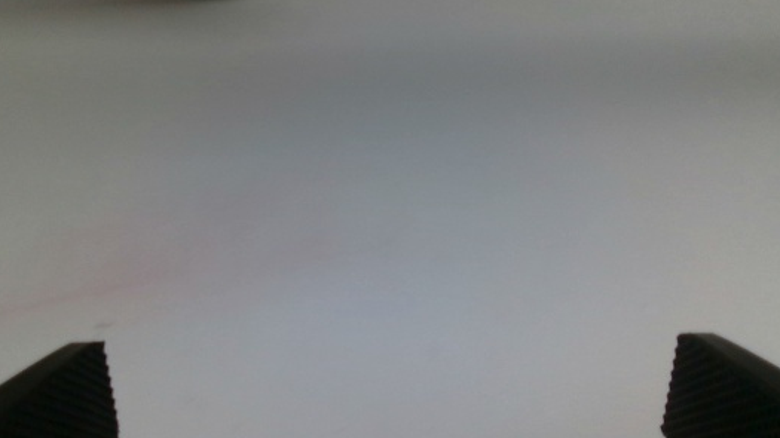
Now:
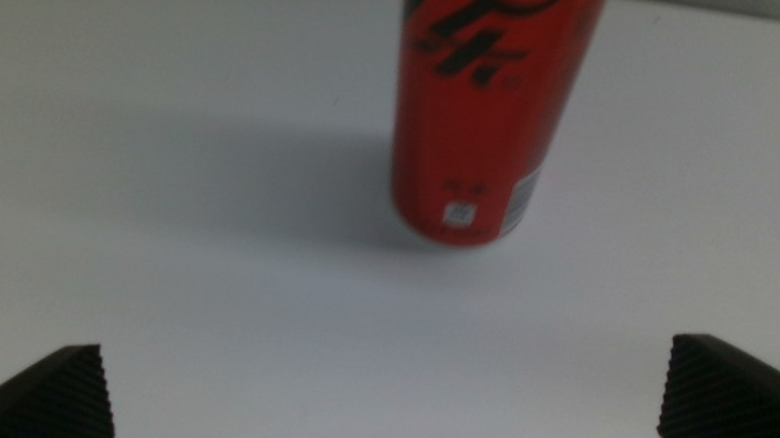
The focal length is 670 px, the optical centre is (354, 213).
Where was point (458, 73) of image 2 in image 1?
out of view
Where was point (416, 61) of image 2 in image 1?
out of view
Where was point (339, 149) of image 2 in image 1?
out of view
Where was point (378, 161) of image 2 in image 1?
out of view
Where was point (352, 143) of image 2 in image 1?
out of view
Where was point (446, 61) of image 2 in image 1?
out of view
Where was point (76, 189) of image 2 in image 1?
out of view
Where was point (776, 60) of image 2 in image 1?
out of view
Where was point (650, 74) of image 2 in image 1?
out of view
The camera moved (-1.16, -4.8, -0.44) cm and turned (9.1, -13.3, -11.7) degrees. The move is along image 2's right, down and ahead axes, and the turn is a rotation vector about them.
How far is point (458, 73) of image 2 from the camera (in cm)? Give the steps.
In image 1: out of view, so can't triangulate
Estimated depth ≈ 18.3 cm
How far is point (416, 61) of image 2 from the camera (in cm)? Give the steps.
In image 1: out of view, so can't triangulate
Estimated depth ≈ 19.3 cm
